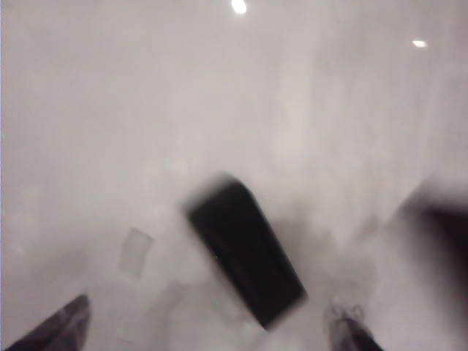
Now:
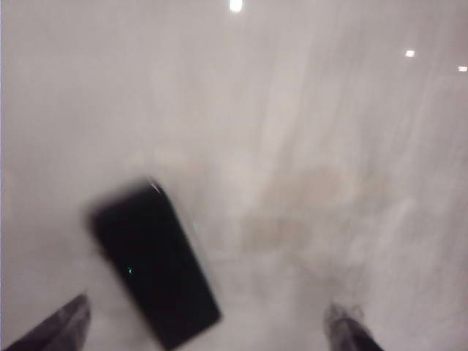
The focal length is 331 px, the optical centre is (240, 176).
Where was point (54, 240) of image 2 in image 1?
[87, 258]
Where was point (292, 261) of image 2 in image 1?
[310, 265]
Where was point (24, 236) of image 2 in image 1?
[60, 256]
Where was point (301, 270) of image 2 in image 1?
[320, 273]
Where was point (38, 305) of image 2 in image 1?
hidden
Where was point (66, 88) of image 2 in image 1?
[91, 120]
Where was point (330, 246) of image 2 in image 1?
[347, 248]
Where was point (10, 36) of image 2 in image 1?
[38, 78]
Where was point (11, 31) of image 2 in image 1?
[38, 74]
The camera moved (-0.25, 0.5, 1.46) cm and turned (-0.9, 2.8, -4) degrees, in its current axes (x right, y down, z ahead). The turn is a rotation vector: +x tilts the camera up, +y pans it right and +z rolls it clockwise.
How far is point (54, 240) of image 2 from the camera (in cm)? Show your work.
In image 1: (87, 258)
Lens distortion: small
With the camera's turn undone = (87, 258) rotated by (0.9, -2.8, 4) degrees = (62, 243)
Disparity in x = 62 − 54 = 8 px, too small to triangulate
Depth by eye ≈ 21.8 cm
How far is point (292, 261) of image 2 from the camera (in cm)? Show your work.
In image 1: (310, 265)
Lens distortion: small
With the camera's turn undone = (310, 265) rotated by (0.9, -2.8, 4) degrees = (287, 263)
Disparity in x = 287 − 292 = -5 px, too small to triangulate
Depth by eye ≈ 30.9 cm
